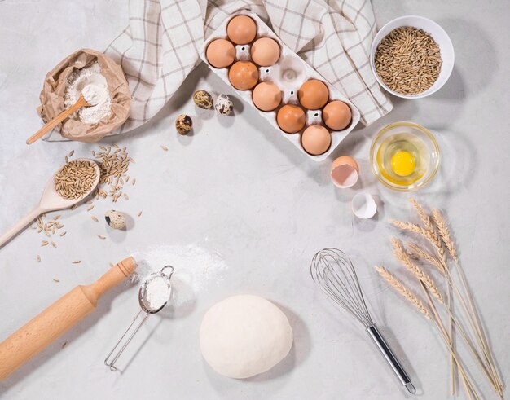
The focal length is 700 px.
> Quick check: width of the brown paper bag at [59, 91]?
Maybe 14.0 cm.
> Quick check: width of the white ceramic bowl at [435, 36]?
Maybe 12.5 cm.
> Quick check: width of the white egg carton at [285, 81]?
Maybe 10.2 cm.
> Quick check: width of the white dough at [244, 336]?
Maybe 13.6 cm.
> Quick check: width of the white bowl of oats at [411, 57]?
Maybe 12.7 cm.
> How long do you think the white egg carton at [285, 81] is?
I'd say 25.0 cm.
